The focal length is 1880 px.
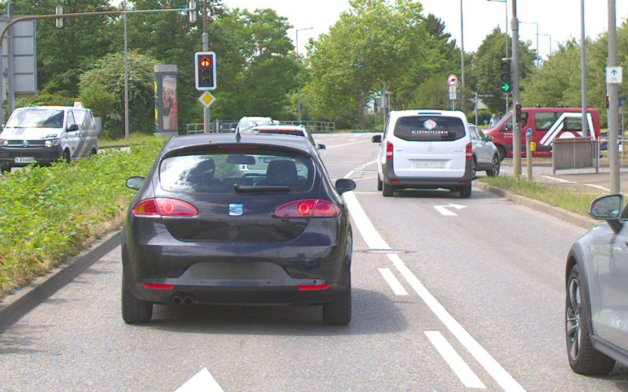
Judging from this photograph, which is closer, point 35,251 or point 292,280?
point 292,280

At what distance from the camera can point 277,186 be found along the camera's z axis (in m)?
13.8

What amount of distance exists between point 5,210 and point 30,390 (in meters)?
7.94

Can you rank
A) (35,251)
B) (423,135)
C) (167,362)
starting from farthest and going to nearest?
1. (423,135)
2. (35,251)
3. (167,362)

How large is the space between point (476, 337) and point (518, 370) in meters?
1.81

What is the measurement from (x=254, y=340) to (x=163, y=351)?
2.86ft

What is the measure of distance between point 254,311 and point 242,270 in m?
0.31

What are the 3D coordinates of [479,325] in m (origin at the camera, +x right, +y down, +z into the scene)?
(1.28, 0.99, 14.51)

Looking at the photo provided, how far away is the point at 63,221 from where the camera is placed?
698 inches

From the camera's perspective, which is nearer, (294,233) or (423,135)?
(294,233)

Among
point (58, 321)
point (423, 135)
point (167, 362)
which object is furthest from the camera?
point (423, 135)

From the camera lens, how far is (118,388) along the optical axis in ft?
35.5

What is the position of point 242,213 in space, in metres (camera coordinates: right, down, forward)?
(-0.51, 0.12, 13.17)

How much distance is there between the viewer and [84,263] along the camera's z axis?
59.6 feet

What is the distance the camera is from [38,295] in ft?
49.4

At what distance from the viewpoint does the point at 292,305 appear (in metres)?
13.2

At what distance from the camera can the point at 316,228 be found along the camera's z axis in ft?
43.4

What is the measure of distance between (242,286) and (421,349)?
4.35 ft

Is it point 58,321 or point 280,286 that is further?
point 58,321

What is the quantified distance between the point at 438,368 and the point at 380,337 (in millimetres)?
1811

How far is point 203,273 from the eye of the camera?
13.1 metres

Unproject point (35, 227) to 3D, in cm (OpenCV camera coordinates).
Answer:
(-264, 30, 1770)

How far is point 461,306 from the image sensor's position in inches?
628
